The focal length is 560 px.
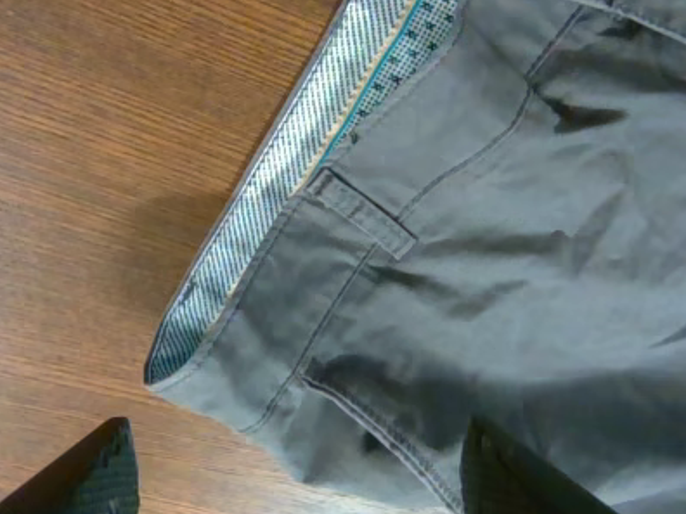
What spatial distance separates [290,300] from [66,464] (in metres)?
0.13

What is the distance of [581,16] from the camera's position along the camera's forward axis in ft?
0.62

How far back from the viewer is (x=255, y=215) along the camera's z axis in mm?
206

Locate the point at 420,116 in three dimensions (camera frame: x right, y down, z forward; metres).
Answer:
(0.025, -0.046, 0.185)

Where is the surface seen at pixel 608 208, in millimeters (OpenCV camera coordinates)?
(96, -18, 211)

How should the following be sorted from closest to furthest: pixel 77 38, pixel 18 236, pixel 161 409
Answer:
pixel 77 38 → pixel 18 236 → pixel 161 409

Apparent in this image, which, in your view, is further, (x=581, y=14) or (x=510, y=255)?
(x=510, y=255)

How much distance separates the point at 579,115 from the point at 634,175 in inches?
1.21

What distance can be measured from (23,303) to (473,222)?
0.17 m

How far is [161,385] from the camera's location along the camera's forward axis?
19.1 centimetres

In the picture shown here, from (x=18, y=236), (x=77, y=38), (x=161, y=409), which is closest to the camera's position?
(x=77, y=38)

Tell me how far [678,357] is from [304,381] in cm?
16.6

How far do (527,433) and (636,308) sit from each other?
68mm

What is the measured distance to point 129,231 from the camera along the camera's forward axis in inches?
8.00

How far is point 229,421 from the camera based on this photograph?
201 millimetres

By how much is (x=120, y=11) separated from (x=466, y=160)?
124 millimetres

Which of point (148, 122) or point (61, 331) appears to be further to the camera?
point (61, 331)

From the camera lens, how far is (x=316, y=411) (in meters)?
0.21

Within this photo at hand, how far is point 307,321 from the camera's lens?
206 mm

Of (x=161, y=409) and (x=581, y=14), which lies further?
(x=161, y=409)

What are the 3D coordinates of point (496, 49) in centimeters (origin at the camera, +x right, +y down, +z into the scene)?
(4.9, -6.7, 18.4)

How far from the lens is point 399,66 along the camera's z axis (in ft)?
0.64

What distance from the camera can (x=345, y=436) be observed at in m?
0.22
